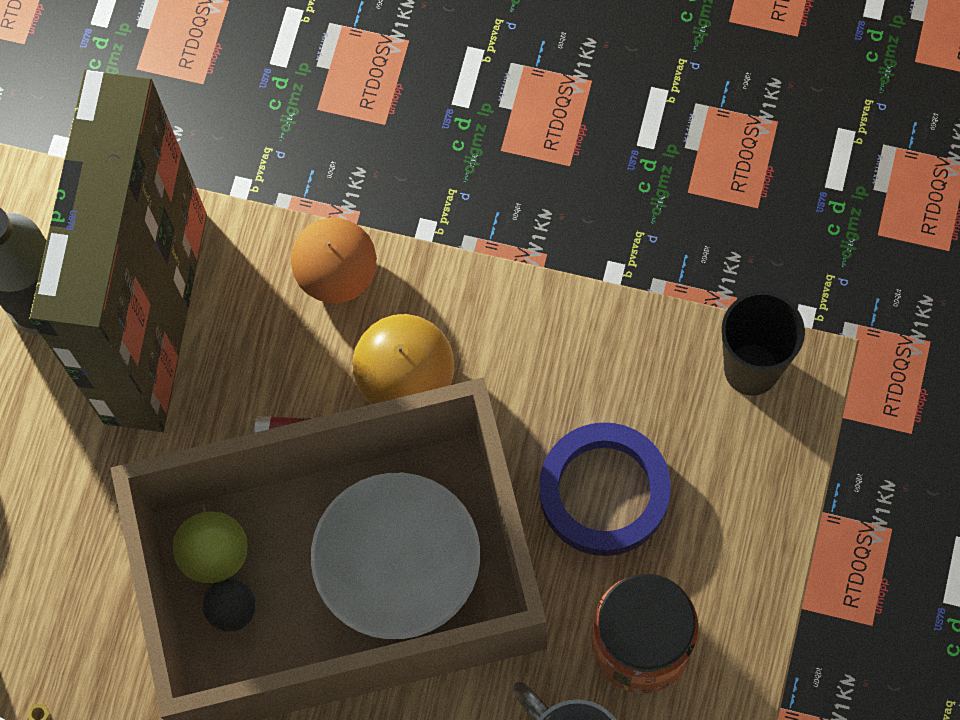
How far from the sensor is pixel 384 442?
6.026 ft

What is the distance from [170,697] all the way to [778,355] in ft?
1.879

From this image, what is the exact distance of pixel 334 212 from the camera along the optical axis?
266.6cm

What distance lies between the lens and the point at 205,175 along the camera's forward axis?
8.807 ft

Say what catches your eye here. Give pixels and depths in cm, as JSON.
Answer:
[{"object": "jar", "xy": [644, 633], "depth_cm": 172.2}, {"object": "cup", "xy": [760, 340], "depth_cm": 188.3}]

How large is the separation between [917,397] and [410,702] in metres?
0.970

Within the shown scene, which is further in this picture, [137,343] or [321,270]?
[321,270]

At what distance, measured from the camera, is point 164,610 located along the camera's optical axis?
1785 millimetres

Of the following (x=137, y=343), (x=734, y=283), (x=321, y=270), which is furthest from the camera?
(x=734, y=283)

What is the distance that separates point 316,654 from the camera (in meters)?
1.829

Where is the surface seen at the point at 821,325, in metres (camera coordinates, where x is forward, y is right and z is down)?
(2.607, 0.394, -0.040)

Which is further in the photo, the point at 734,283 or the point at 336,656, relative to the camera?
the point at 734,283

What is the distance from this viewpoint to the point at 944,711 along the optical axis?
97.38 inches

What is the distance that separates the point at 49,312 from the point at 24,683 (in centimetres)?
36.8

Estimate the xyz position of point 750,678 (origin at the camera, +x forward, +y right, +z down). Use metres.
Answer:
(1.816, 0.218, 0.256)

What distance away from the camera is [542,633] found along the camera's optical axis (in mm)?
1757

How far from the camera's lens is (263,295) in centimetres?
192.4

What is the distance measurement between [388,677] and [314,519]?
0.160 metres
